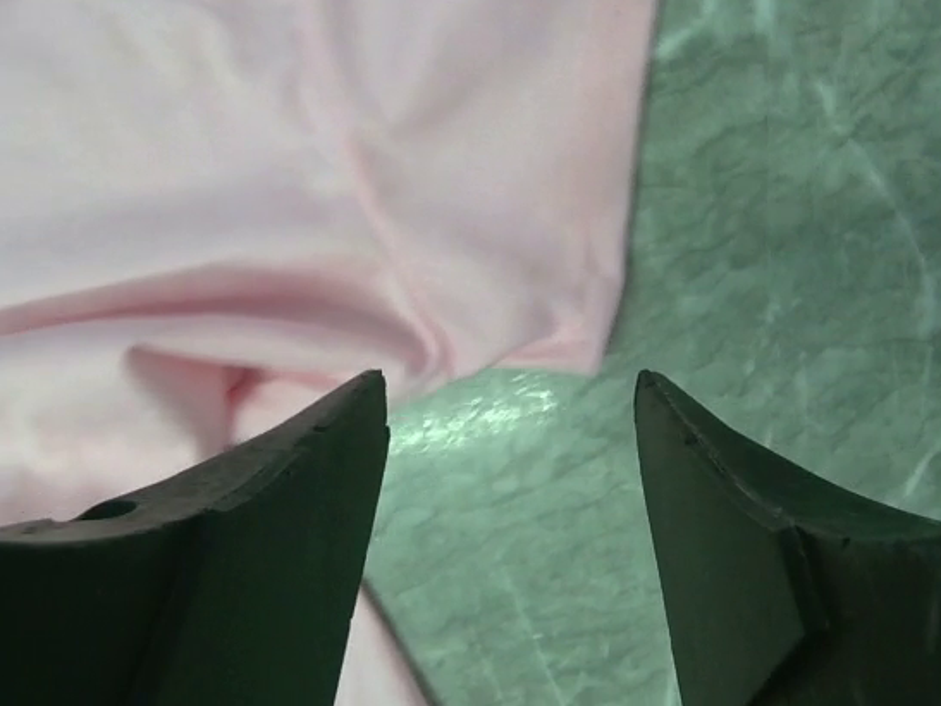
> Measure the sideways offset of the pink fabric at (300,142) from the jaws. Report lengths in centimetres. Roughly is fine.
7 cm to the left.
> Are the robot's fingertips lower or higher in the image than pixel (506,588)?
Higher.
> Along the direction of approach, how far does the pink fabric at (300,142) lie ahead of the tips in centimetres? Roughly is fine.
Approx. 11 cm.
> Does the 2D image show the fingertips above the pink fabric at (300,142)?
No.
